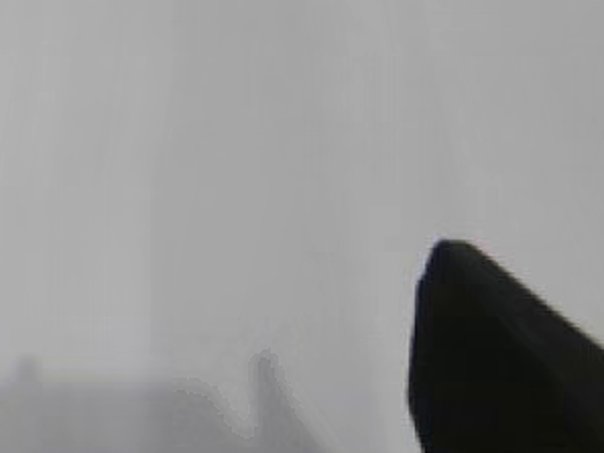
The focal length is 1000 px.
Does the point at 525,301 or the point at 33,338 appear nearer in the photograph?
the point at 525,301

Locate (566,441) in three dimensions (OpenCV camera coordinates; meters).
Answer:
(0.022, 0.018, 0.089)

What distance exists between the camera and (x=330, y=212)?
313 mm

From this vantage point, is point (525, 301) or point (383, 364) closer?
point (525, 301)

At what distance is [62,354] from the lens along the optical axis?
0.924ft

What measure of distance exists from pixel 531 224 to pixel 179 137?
0.112m

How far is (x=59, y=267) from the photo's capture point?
29.5 cm

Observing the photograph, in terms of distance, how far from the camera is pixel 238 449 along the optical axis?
0.274m

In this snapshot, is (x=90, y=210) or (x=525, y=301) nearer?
(x=525, y=301)

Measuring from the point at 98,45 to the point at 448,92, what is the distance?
12.0 centimetres

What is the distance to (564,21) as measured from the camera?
360 mm

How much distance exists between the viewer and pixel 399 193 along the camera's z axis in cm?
31.8

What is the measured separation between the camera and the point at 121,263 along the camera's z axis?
0.297 metres

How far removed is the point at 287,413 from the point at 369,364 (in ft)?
0.090

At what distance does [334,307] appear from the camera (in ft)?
0.976

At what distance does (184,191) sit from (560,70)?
13.6cm

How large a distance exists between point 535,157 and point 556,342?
23.8 cm

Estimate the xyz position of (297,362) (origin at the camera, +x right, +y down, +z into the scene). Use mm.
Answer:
(-2, 38, 288)

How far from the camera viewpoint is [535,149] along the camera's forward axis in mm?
332

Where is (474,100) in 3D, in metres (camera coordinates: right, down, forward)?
(0.057, -0.042, 0.339)

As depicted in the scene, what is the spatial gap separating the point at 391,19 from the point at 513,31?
4.2cm
